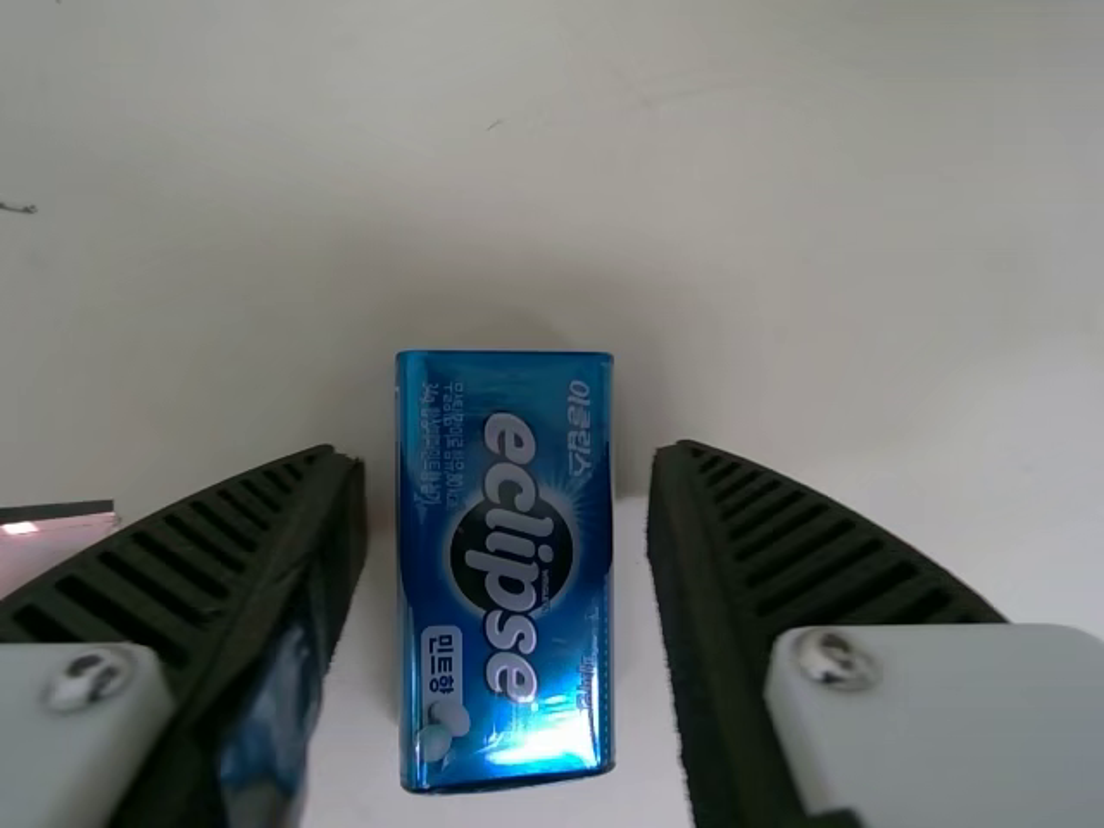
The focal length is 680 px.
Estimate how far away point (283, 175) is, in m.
0.12
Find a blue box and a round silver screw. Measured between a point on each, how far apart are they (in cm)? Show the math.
Blue box: pixel (504, 432), depth ≈ 11.9 cm
Round silver screw: pixel (830, 659), depth ≈ 6.7 cm
Gap across the image ≈ 4.2 cm
Depth gap = 11.9 − 6.7 = 5.2 cm
Distance = √(gap across the image² + depth gap²) = √(4.2² + 5.2²) = 6.7 cm
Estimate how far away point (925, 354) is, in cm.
15.8
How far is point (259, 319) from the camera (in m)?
0.12
